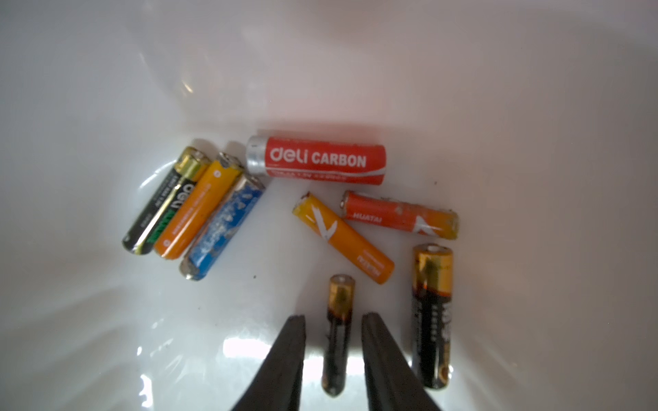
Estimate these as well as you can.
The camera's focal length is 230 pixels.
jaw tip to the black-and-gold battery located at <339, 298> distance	0.6 in.
